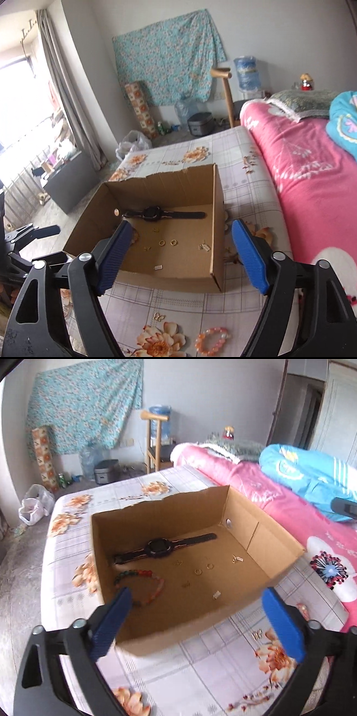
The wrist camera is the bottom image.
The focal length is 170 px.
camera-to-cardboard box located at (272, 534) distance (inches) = 11.0
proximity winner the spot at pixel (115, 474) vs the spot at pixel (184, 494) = spot at pixel (184, 494)
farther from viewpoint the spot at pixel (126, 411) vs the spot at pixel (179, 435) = spot at pixel (179, 435)
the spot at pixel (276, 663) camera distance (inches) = 7.3
